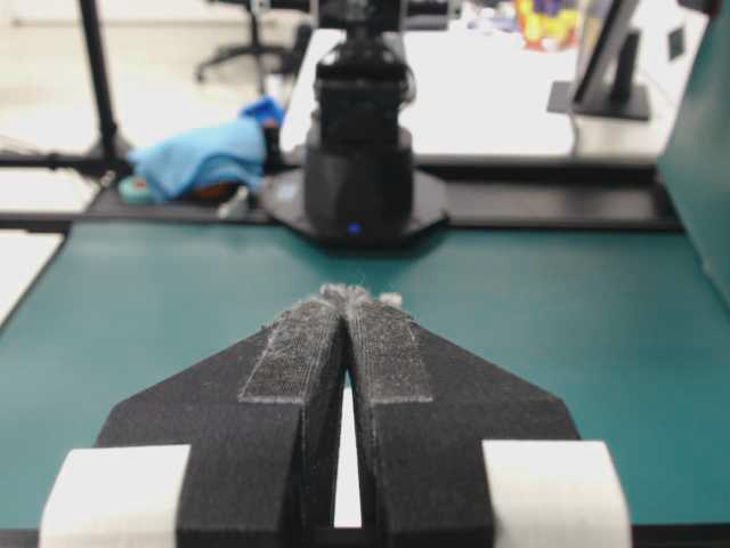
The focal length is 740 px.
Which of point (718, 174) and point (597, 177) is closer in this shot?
point (718, 174)

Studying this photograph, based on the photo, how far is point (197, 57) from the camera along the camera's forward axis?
398.5cm

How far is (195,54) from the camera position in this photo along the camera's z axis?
158.63 inches

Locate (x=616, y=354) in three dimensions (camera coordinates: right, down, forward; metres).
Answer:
(0.218, 0.059, 0.633)

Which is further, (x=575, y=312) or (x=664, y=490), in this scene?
(x=575, y=312)

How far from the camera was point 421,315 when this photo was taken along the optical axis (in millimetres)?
672

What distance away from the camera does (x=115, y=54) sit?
13.081 ft

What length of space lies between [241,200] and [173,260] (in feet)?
0.386

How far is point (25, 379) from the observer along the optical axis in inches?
22.81

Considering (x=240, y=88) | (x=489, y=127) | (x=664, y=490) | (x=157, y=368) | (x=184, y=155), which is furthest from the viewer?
(x=240, y=88)

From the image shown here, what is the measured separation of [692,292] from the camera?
0.720 meters

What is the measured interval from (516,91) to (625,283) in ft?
1.845

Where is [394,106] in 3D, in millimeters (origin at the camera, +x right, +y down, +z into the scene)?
(31, -166, 692)

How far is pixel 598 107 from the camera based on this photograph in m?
1.125

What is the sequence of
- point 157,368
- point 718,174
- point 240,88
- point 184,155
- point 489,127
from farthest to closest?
point 240,88 → point 489,127 → point 184,155 → point 718,174 → point 157,368

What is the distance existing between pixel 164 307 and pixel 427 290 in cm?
24.3

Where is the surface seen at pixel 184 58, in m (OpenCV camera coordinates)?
(-0.941, -1.206, 3.956)

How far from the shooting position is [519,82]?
4.086ft

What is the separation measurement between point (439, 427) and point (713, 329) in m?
0.667

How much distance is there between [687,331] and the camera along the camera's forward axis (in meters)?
0.666

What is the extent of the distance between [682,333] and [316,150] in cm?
38.0

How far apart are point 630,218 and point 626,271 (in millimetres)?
113

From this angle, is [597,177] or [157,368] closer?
[157,368]
